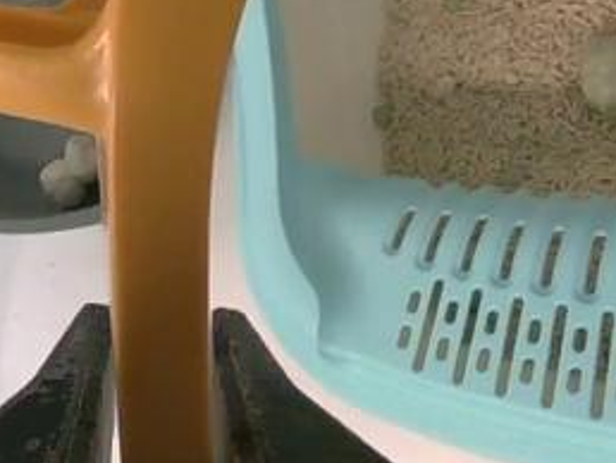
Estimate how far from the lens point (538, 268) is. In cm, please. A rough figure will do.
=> Roughly 30 centimeters from the viewpoint.
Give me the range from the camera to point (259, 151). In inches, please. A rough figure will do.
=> It's about 14 inches away.
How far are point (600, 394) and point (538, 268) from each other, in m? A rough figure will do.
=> About 0.04 meters.
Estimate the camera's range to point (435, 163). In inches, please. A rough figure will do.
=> 16 inches.
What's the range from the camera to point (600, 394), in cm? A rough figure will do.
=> Depth: 29 centimeters.
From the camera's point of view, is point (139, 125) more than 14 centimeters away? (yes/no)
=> No
